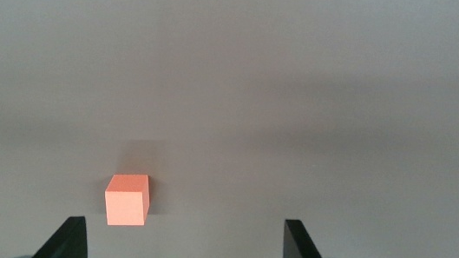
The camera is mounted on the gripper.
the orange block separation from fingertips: 41 cm.
